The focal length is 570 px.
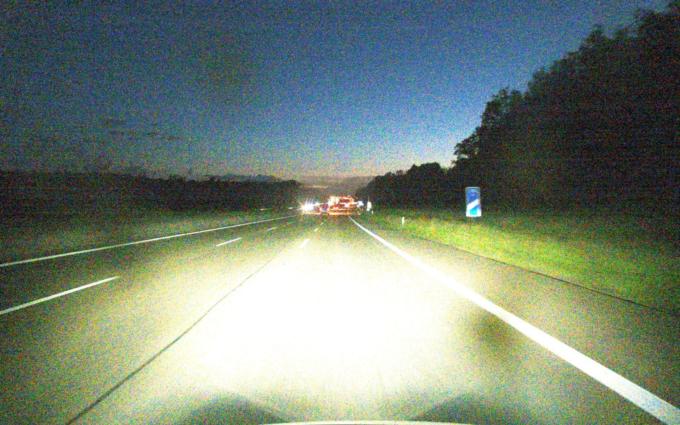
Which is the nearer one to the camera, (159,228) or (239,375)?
(239,375)

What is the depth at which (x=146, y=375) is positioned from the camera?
17.1ft

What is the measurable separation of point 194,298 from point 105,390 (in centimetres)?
489

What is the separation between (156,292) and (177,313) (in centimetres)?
247

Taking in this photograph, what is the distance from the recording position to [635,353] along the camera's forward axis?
20.8 ft

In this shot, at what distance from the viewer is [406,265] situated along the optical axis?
53.7 ft

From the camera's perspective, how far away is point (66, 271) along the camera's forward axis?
13.7 metres

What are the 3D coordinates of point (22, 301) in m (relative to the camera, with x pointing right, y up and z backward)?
(-5.24, -1.44, -9.27)

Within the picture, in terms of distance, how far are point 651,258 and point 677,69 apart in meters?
45.4

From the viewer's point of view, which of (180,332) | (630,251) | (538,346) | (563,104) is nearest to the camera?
(538,346)

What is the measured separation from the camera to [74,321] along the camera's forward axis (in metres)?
7.77

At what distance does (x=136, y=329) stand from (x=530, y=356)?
15.5 feet

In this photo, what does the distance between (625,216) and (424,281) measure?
11.2m

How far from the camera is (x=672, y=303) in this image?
991 centimetres

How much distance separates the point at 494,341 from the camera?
685 cm

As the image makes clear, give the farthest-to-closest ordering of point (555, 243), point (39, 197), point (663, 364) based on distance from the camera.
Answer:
point (39, 197), point (555, 243), point (663, 364)

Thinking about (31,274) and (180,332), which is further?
(31,274)

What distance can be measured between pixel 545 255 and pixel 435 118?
577 inches

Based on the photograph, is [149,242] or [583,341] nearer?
[583,341]

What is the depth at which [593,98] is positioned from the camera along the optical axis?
57.9 meters

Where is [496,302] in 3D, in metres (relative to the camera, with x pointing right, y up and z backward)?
(2.59, -1.53, -9.84)

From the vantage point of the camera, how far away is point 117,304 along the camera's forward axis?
904 centimetres

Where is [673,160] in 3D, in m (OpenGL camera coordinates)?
(15.51, 2.20, -27.06)
